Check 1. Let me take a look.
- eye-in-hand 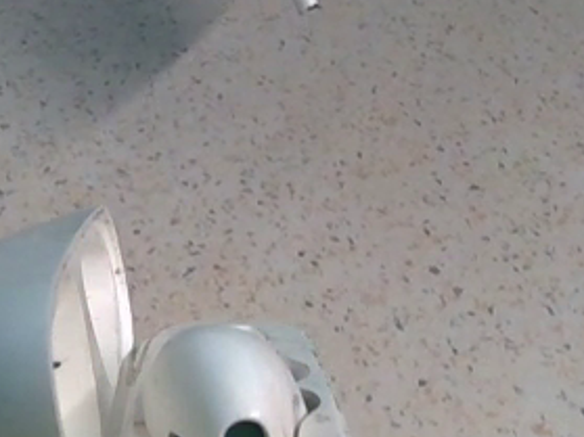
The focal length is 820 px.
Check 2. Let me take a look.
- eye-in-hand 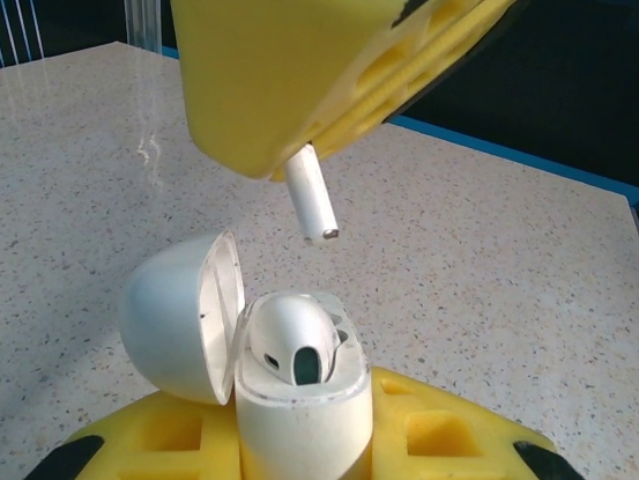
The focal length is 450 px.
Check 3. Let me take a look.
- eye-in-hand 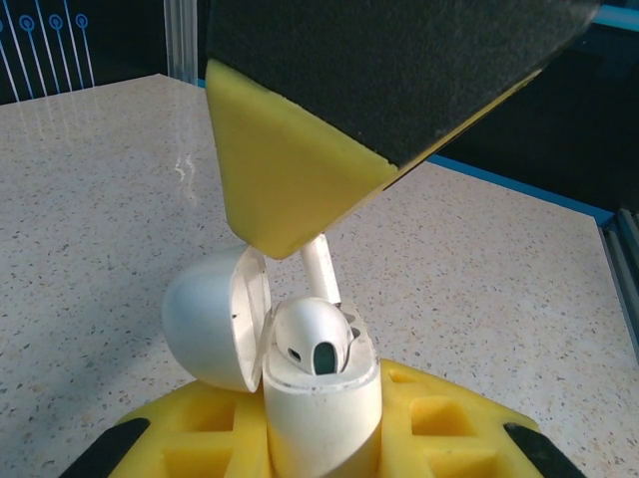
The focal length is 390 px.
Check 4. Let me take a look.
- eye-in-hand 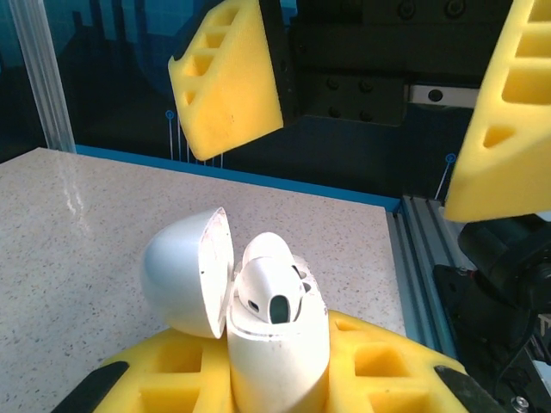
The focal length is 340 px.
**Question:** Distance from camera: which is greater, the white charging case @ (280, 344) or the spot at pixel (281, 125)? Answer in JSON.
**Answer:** {"estimate": "spot at pixel (281, 125)"}

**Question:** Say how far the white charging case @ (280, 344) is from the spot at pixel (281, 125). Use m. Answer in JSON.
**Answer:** {"estimate_m": 0.121}

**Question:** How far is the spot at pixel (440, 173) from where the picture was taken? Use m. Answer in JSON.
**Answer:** {"estimate_m": 0.602}

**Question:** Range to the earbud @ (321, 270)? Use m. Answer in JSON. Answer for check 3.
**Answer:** {"estimate_m": 0.084}

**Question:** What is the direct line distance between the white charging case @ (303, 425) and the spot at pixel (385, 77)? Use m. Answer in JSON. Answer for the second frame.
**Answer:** {"estimate_m": 0.054}

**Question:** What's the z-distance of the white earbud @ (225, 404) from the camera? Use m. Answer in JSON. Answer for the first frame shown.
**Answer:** {"estimate_m": 0.062}

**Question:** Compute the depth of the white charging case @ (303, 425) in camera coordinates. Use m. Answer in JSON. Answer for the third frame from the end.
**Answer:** {"estimate_m": 0.058}

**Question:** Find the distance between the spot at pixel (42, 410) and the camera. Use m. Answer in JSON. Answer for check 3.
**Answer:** {"estimate_m": 0.195}

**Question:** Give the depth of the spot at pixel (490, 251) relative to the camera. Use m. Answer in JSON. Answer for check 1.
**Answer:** {"estimate_m": 0.284}

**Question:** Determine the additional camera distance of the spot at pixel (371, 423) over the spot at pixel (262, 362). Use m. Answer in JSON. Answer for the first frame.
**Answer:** {"estimate_m": 0.157}

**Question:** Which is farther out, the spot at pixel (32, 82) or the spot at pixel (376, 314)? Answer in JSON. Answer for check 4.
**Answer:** {"estimate": "spot at pixel (32, 82)"}

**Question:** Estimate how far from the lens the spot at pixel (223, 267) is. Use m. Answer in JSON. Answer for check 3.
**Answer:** {"estimate_m": 0.066}

